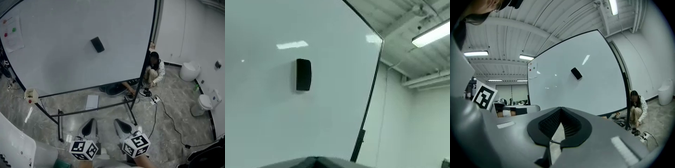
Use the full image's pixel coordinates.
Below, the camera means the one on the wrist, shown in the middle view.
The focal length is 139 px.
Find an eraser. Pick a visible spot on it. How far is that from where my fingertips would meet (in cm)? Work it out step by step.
Where the fingertips would meet: pixel (327, 156), depth ≈ 11.0 cm
Eraser: pixel (303, 75), depth ≈ 45.4 cm
Forward = object depth − fingertip depth = 45.4 − 11.0 = 34.4 cm
Right of the fingertips ≈ -5.7 cm
Down from the fingertips ≈ -10.9 cm
Straight-line distance = √(forward² + right² + down²) = √(34.4² + (-5.7)² + (-10.9)²) = 36.5 cm
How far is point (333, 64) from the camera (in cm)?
55.6
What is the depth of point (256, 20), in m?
0.389
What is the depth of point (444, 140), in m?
1.912
